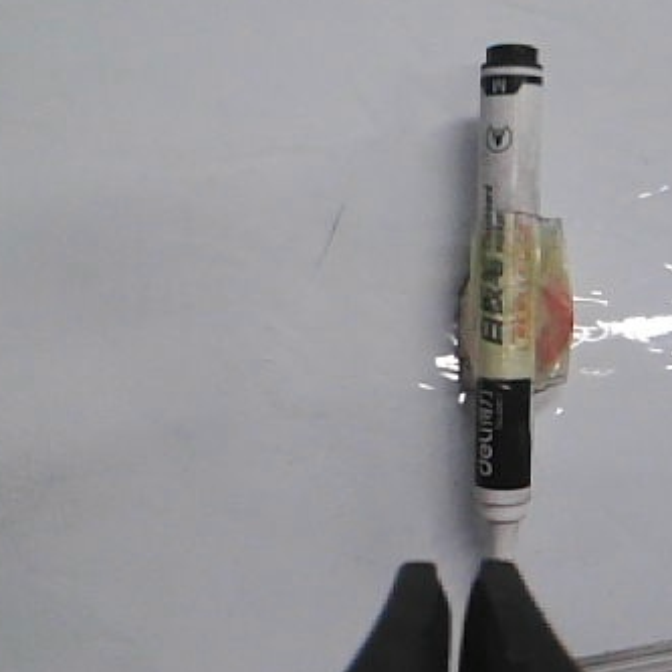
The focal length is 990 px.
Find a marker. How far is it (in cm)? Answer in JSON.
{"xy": [505, 239], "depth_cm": 23.5}
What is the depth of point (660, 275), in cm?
26.8
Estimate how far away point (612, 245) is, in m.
0.27
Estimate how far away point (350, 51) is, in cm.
25.5
